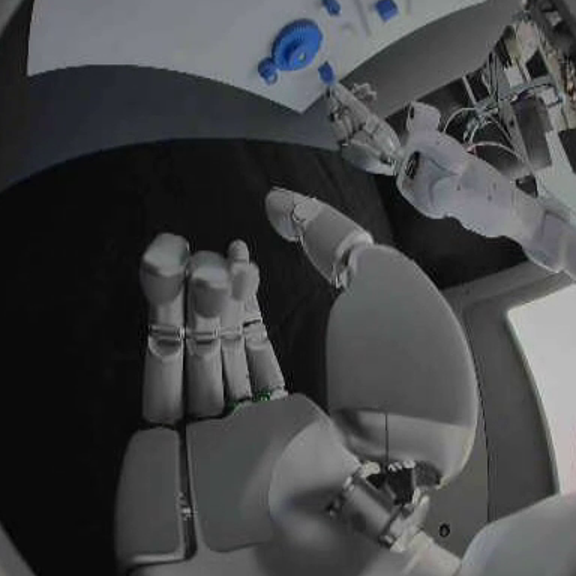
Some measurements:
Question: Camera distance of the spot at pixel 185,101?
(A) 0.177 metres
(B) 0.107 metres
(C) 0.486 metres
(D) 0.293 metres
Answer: A

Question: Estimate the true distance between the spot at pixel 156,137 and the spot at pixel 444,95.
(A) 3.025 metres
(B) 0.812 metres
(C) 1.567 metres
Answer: C

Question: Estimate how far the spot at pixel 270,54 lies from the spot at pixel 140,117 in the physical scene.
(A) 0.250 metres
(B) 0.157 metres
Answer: B

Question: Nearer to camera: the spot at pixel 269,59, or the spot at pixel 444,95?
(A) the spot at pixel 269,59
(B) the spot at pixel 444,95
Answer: A

